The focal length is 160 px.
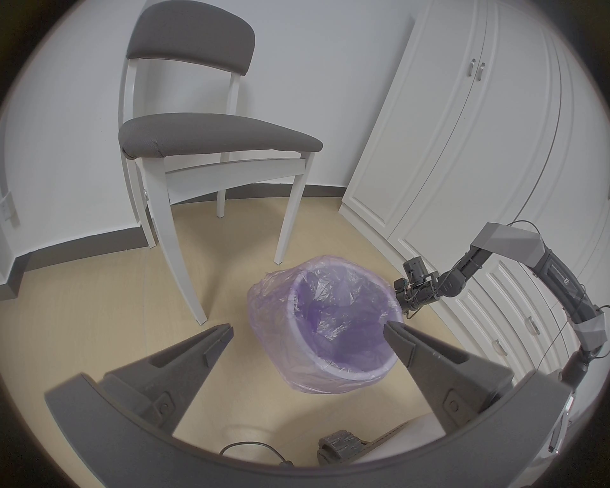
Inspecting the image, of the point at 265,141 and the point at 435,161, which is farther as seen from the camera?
the point at 435,161

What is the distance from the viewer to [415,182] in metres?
0.647

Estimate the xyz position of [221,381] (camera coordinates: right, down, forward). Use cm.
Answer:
(-19.3, 31.7, 28.9)

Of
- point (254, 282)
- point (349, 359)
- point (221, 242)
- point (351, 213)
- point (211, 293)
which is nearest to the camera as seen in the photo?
point (349, 359)

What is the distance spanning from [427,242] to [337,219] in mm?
536

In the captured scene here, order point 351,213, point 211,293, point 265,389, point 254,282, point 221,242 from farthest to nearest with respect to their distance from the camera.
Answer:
1. point 351,213
2. point 221,242
3. point 254,282
4. point 211,293
5. point 265,389

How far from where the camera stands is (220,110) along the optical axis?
0.526 meters

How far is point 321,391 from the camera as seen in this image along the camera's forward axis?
212 mm

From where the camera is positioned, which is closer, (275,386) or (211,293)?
(275,386)

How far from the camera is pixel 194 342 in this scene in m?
0.063

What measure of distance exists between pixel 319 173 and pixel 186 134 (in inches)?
40.55

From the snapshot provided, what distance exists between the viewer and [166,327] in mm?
325

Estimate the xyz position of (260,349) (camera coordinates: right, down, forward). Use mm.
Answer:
(-114, 270, 377)

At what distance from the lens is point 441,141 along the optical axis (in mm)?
497

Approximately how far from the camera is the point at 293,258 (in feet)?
2.171

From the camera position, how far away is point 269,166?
0.931ft

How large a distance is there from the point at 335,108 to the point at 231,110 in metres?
0.632

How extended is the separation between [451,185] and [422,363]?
789 mm

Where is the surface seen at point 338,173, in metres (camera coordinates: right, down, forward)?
(0.255, -0.528, 1.148)

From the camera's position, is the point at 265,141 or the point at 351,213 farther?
the point at 351,213

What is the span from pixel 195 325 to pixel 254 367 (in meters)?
0.189

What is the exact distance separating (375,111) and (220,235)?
49.09 inches

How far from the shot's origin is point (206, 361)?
6.2cm
